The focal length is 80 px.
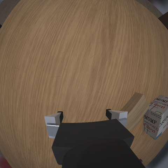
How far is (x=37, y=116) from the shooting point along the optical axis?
0.433ft

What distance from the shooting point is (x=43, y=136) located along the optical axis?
136 millimetres

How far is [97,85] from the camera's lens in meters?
0.140

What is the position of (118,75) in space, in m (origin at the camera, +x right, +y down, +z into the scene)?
(0.068, -0.017, 0.143)

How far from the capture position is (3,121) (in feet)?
0.398

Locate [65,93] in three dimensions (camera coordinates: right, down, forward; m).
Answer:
(-0.033, 0.017, 0.135)

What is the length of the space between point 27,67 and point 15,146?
28.0cm

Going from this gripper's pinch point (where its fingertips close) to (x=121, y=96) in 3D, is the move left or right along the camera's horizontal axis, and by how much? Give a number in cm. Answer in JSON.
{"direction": "right", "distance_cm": 7.5}

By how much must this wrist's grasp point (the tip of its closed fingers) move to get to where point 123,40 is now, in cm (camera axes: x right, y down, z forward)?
(8.7, -15.0, 0.7)

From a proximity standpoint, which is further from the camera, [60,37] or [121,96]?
[121,96]

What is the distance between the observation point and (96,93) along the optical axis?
5.53 inches

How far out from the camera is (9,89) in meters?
0.121

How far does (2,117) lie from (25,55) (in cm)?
19.5

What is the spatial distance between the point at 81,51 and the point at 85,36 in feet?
0.114

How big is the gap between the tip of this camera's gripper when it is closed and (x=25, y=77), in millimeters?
136

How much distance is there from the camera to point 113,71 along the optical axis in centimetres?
14.1

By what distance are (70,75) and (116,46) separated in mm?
108

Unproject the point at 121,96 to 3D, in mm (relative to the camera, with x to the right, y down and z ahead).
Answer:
(75, 25, 146)

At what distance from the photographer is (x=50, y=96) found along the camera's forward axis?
13.2 cm

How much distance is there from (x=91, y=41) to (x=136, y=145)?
34.7 centimetres

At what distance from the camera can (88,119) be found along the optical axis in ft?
0.469

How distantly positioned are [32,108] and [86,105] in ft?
0.360
